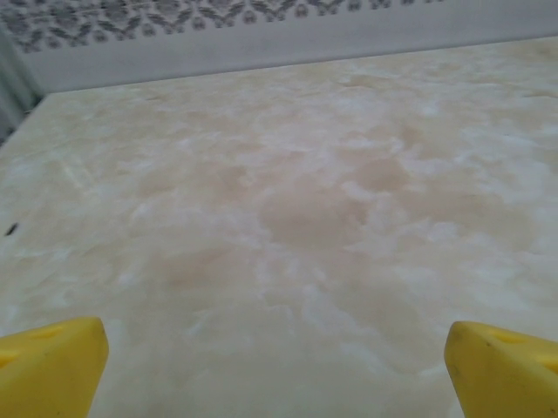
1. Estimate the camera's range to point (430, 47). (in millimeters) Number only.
394
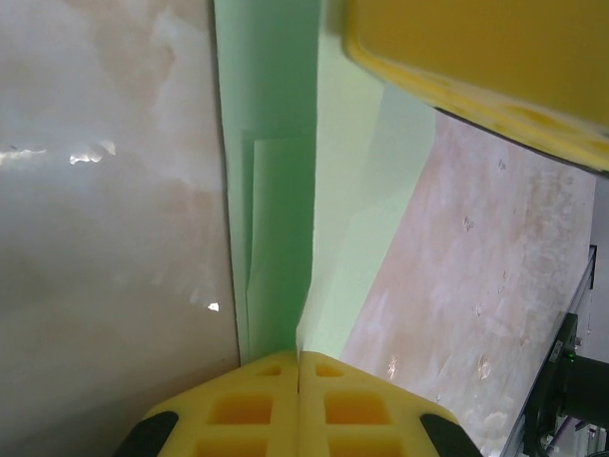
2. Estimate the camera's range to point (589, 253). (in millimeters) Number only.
584
